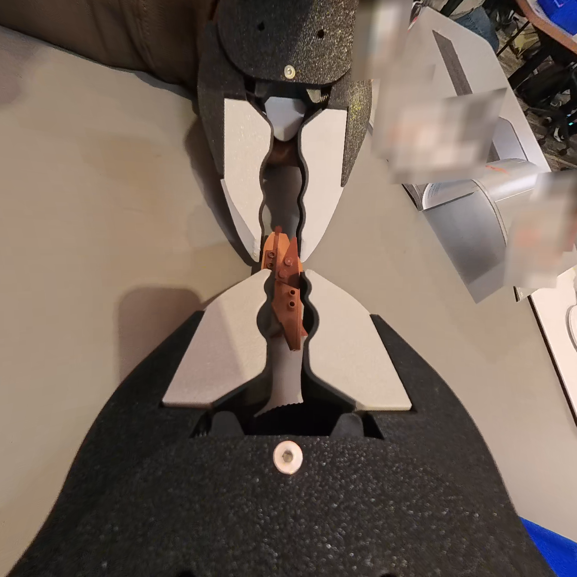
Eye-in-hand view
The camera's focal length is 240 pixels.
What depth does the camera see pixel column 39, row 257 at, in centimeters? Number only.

14.3

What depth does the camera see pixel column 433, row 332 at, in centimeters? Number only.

22.5

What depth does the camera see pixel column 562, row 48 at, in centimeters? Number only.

153.6

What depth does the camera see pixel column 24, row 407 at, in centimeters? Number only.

12.1

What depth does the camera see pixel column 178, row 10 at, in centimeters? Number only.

17.0

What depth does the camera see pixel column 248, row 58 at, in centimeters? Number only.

12.5

